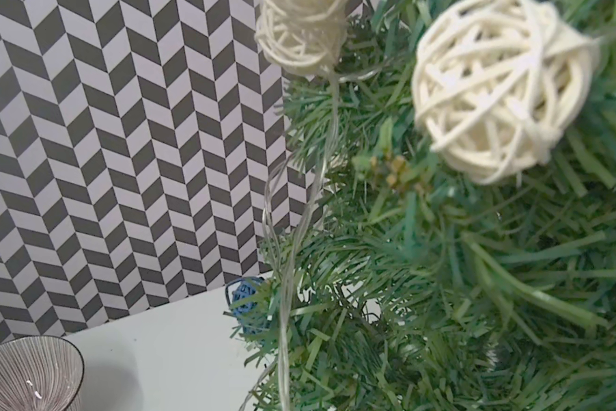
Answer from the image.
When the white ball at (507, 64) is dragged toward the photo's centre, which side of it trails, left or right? Right
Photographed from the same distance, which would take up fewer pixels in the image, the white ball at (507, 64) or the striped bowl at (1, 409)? The white ball
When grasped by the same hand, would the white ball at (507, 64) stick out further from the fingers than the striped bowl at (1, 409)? No
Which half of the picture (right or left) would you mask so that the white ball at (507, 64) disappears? Right
